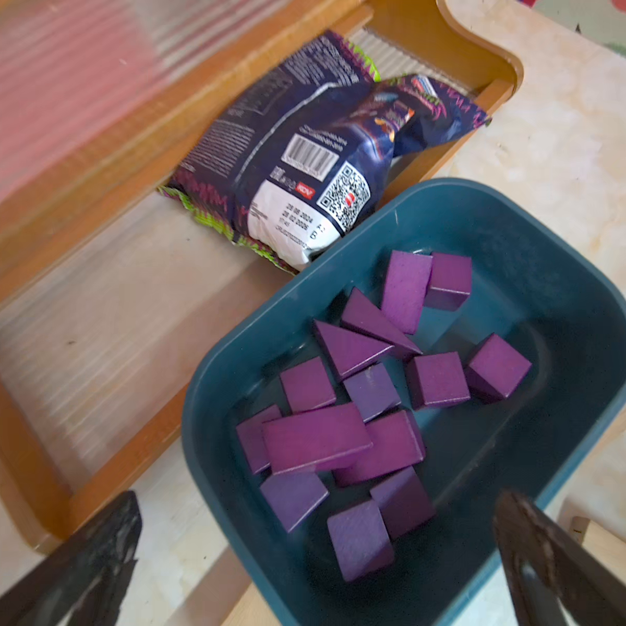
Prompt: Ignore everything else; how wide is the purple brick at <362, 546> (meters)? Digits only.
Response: 0.031

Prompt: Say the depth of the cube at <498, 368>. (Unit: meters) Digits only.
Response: 0.224

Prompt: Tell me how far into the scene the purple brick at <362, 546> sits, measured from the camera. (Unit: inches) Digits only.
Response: 7.8

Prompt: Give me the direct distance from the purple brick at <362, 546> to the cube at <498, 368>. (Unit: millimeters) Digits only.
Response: 130

